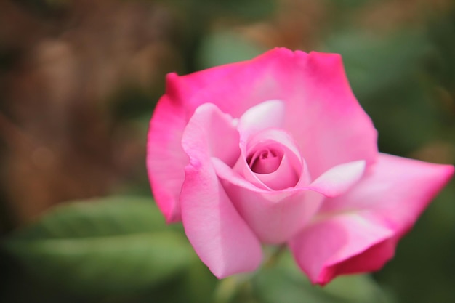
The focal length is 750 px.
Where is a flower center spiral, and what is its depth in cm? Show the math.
Pixel: (265, 160)
Endpoints: (248, 165), (282, 155)
Apparent size = sqrt((282 - 248)^2 + (165 - 155)^2) = 35 px
Actual size: about 1.1 cm
Depth = focal length * actual size / apparent size = 750 * 1.1 / 35 = 23.6 cm
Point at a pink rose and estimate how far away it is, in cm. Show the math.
Pixel: (282, 166)
Endpoints: (151, 120), (417, 216)
Apparent size = sqrt((417 - 151)^2 + (216 - 120)^2) = 283 px
Actual size: about 9.4 cm
Depth = focal length * actual size / apparent size = 750 * 9.4 / 283 = 24.9 cm
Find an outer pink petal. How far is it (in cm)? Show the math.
Pixel: (214, 200)
Endpoints: (198, 109), (228, 275)
Apparent size = sqrt((228 - 198)^2 + (275 - 109)^2) = 169 px
Actual size: about 5.2 cm
Depth = focal length * actual size / apparent size = 750 * 5.2 / 169 = 23.1 cm
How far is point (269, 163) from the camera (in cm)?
23.7
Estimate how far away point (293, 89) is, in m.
0.253
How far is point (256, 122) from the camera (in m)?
0.240
